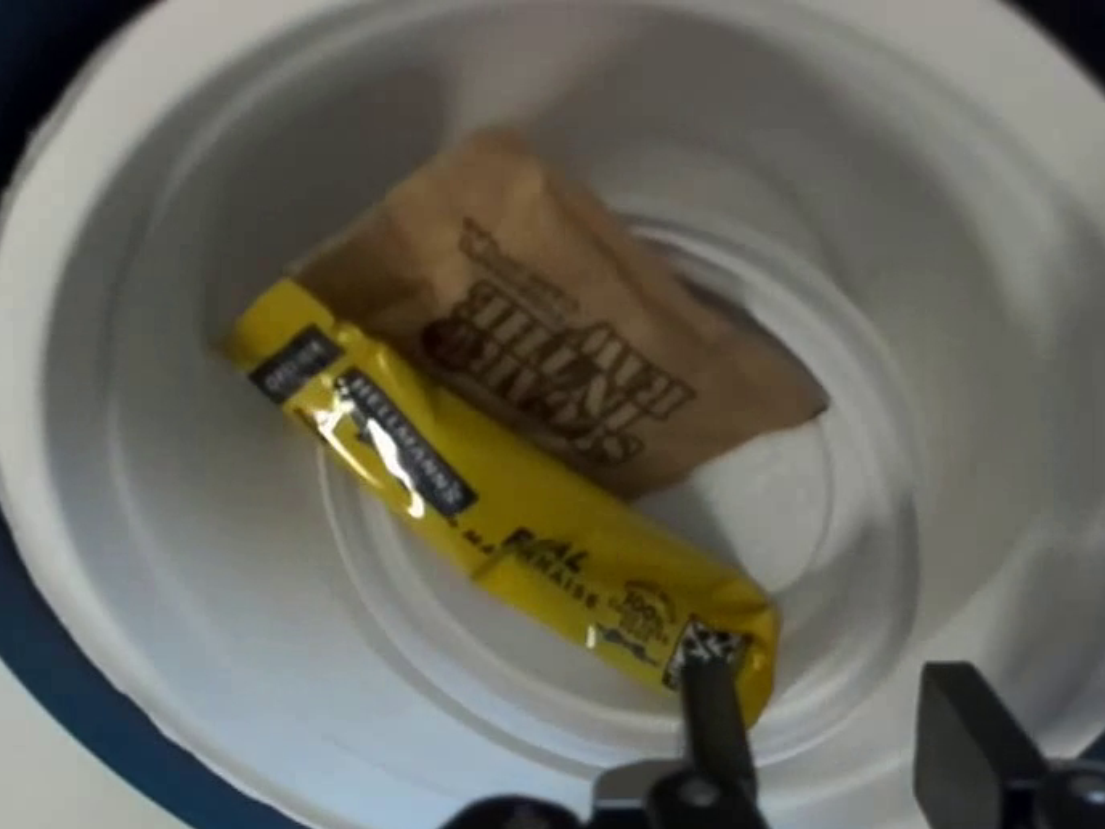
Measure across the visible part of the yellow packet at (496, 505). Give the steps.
Physical span ≈ 9.5 cm
Edge pixels: (232, 334), (773, 685)
Apparent span = √((773 − 232)² + (685 − 334)²) = 645 px
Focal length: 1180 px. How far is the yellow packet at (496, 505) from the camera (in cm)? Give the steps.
Distance from the camera = focal length × physical span / apparent span = 1180 × 9.5 / 645 = 17.4 cm
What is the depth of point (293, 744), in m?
0.192
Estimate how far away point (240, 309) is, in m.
0.160
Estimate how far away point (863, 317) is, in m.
0.172
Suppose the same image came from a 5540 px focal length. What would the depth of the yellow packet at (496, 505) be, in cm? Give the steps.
Distance from the camera = focal length × physical span / apparent span = 5540 × 9.5 / 645 = 81.6 cm
